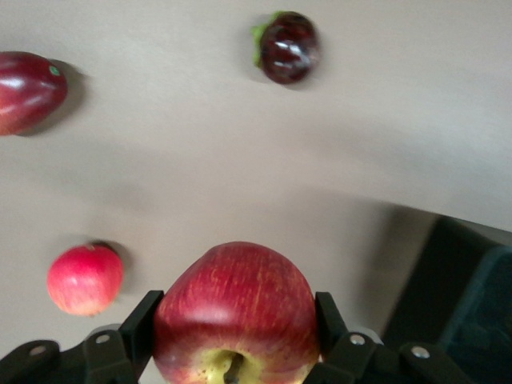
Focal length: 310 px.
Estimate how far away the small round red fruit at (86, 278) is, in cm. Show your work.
Real size ≈ 7.9 cm
Endpoints: (71, 248), (102, 310)
Size in the image = √((102 - 71)² + (310 - 248)²) = 69 px
Distance = focal length · real size / size in the image = 310 · 7.9 / 69 = 35.5 cm
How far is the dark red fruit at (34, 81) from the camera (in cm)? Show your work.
Real size ≈ 6.9 cm
Endpoints: (34, 54), (34, 126)
Size in the image = 126 - 54 = 72 px
Distance = focal length · real size / size in the image = 310 · 6.9 / 72 = 29.7 cm
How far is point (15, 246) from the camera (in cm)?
39.5
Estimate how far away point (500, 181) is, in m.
0.346
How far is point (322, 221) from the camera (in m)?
0.368
